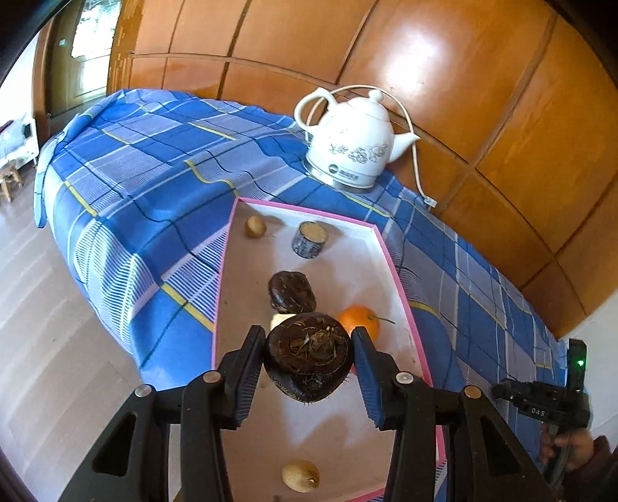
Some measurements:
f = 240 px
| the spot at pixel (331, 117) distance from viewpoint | 35.4 cm |
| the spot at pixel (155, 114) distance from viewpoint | 42.8 cm |
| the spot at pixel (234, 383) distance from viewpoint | 7.2 cm |
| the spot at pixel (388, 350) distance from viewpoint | 22.6 cm |
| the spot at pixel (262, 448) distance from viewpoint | 13.6 cm |
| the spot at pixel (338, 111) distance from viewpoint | 34.4 cm |
